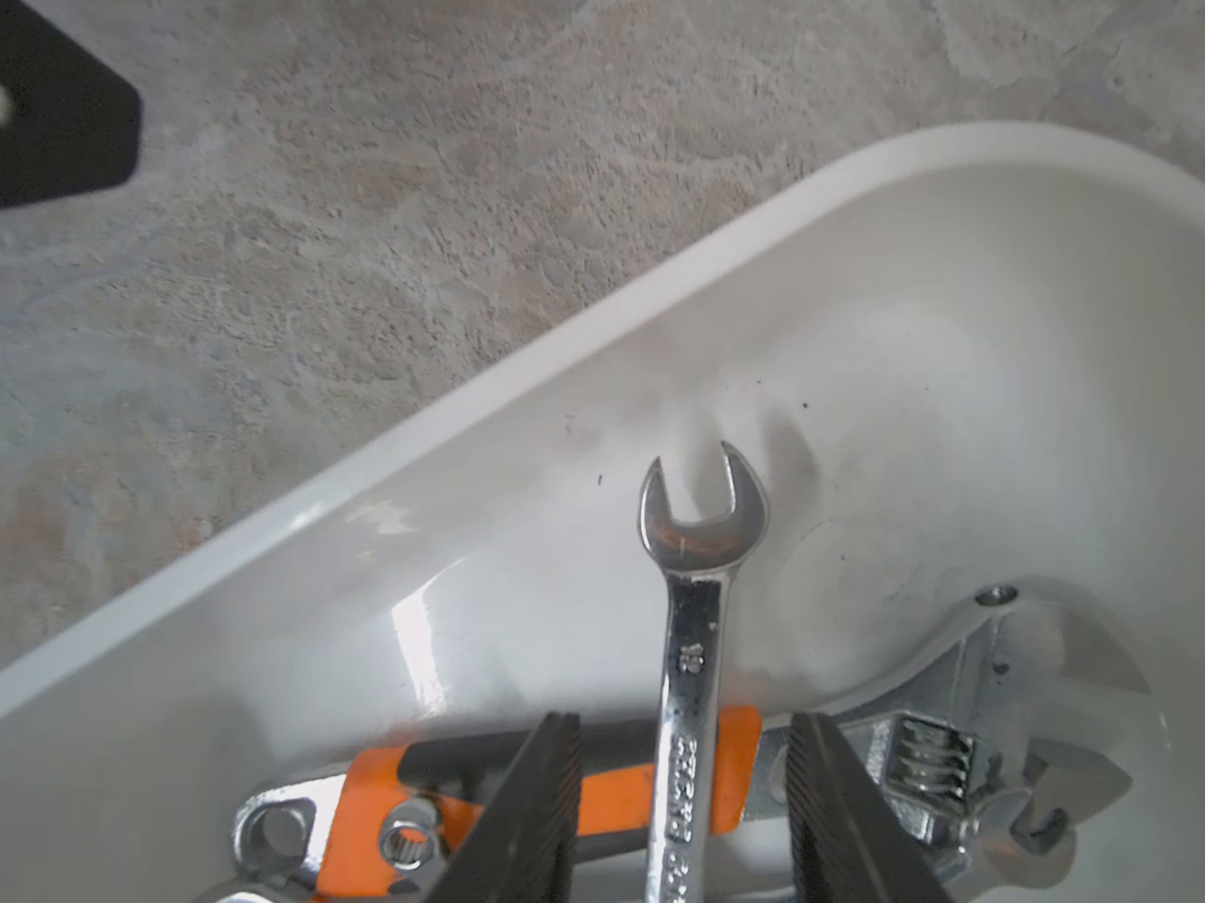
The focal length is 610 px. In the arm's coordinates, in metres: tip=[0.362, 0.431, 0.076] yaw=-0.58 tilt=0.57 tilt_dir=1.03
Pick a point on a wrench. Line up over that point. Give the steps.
Wrench: pixel (700, 552)
Where the gripper would land: (699, 645)
Gap right in the image ≈ 0.000 m
Gap up in the image ≈ 0.018 m
Image right, in the arm's axes = (cos(yaw), sin(yaw)) = (cos(-0.58), sin(-0.58)) = (0.836, -0.548)
Image up, in the arm's axes = (-sin(yaw), cos(yaw)) = (0.548, 0.836)
Move = gap right · image right + gap up · image up = 0.000 · (0.836, -0.548) + 0.018 · (0.548, 0.836) = (0.010, 0.015) m
New position = tip + move = (0.362, 0.431) + (0.010, 0.015) = (0.372, 0.446) m
Length of the move = √(0.010² + 0.015²) = 0.018 m
Lined up already (within 0.02 m)? 0.018 < 0.02, so yes
